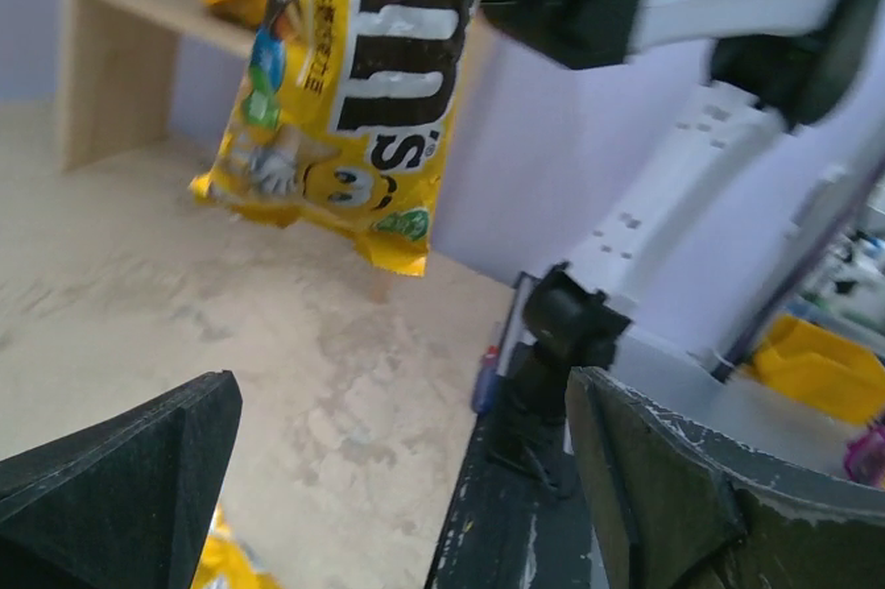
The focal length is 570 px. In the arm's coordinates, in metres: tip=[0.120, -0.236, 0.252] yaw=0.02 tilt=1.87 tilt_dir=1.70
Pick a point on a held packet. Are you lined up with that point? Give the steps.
Held packet: pixel (352, 86)
Where the gripper would land if lowered vertically: below the image
Gap right in the image: about -0.033 m
Gap up in the image: about -0.008 m, ignoring height (the point only appears above the landing spot because of the viewpoint)
Image right, in the arm's axes = (cos(yaw), sin(yaw)) = (cos(0.02), sin(0.02)) = (1.000, 0.020)
Image up, in the arm's axes = (-sin(yaw), cos(yaw)) = (-0.020, 1.000)
Move = gap right * image right + gap up * image up = -0.033 * (1.000, 0.020) + (-0.008) * (-0.020, 1.000) = (-0.033, -0.009) m
Target = tip + move = (0.120, -0.236) + (-0.033, -0.009) = (0.087, -0.245) m
Length of the move = sqrt((-0.033)^2 + (-0.009)^2) = 0.034 m
Lined up (within 0.02 m)? 0.034 >= 0.02, so no
